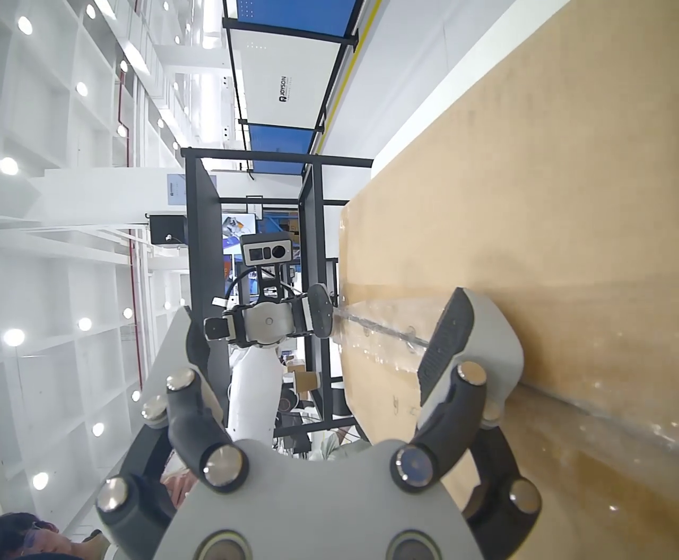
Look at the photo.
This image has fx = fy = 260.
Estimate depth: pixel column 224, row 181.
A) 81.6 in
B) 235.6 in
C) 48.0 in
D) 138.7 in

D

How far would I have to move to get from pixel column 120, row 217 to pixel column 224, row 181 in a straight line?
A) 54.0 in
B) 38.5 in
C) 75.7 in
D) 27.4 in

A

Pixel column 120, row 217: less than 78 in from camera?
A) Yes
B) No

B

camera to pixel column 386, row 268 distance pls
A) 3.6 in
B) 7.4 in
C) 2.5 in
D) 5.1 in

B

